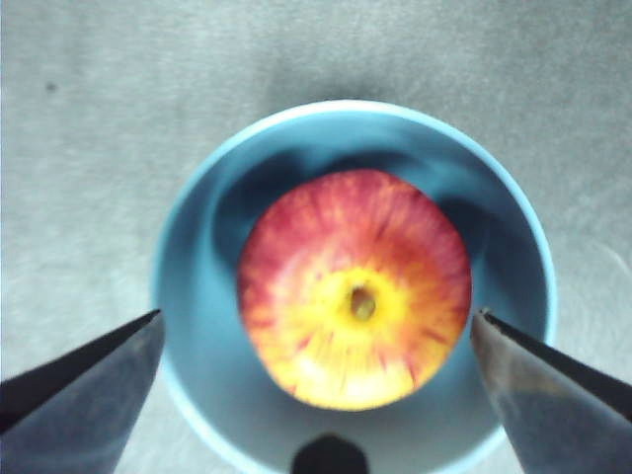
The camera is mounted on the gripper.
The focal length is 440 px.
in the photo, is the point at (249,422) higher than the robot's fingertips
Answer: no
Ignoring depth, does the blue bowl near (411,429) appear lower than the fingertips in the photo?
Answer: yes
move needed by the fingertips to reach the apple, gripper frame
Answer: 0.8 centimeters right / 1.7 centimeters up / 0.6 centimeters back
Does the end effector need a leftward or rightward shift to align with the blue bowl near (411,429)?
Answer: right
